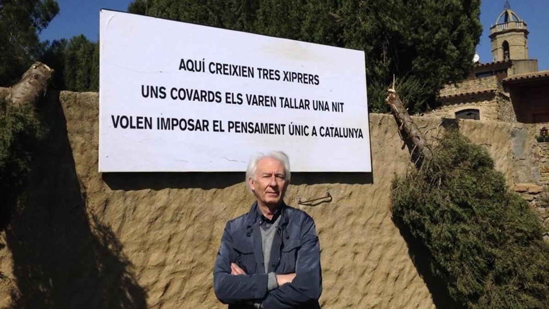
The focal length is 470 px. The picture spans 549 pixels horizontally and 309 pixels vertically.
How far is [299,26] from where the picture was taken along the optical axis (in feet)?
24.7

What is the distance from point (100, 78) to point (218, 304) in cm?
195

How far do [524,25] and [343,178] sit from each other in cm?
5179

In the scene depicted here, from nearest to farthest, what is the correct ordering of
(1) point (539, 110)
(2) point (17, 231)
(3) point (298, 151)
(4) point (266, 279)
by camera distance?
(4) point (266, 279) → (2) point (17, 231) → (3) point (298, 151) → (1) point (539, 110)

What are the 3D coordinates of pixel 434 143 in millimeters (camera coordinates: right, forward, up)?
(1736, 5133, 119)

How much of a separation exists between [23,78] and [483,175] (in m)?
4.00

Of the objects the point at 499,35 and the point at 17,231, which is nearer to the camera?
the point at 17,231

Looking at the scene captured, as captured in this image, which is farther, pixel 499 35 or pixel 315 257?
pixel 499 35

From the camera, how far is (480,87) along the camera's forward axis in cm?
1808

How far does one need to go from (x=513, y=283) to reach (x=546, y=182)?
2914 millimetres

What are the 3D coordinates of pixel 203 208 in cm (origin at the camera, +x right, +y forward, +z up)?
(-57, 380, -43)

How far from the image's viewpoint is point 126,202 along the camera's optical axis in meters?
3.48

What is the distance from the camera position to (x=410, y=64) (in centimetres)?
656

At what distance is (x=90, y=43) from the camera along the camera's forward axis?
18.0 metres

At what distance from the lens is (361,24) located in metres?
6.44

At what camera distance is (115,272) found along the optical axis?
3.40 metres

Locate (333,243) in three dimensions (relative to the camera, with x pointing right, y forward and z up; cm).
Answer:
(55, 441, -83)

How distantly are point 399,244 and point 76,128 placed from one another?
3.28 metres

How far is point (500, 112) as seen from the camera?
18.0 m

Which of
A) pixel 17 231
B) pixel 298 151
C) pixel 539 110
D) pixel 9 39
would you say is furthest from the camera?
pixel 539 110

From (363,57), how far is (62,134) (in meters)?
2.99

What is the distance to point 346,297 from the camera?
14.5 feet

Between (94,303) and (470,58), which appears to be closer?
(94,303)
